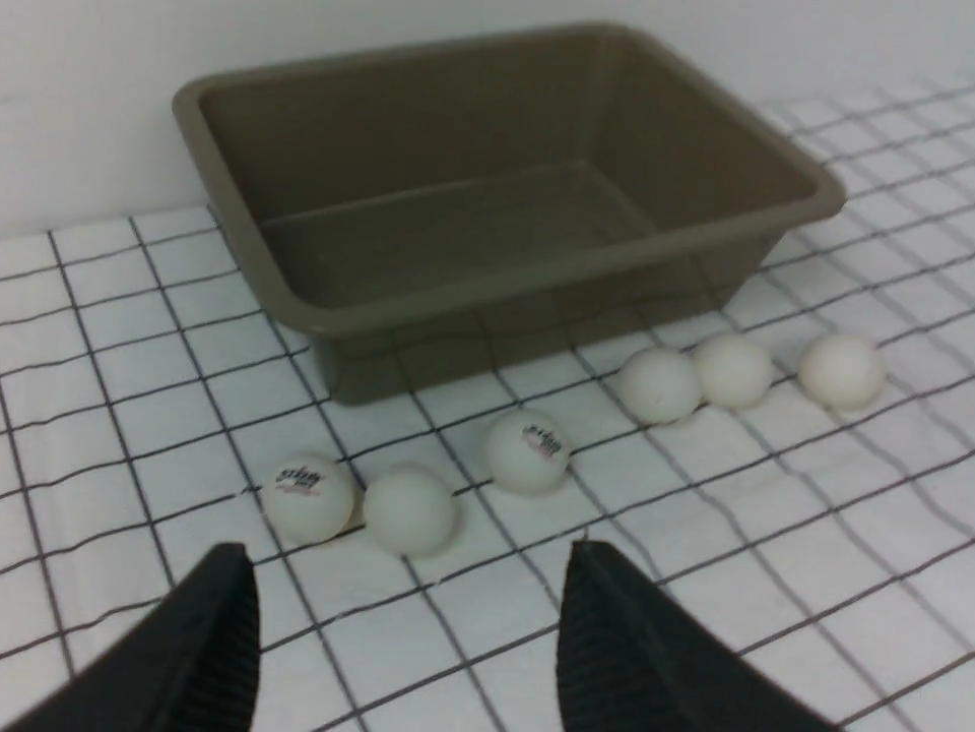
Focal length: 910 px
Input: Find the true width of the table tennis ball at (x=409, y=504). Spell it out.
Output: four centimetres
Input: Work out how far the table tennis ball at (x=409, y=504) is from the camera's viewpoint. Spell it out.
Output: thirty-eight centimetres
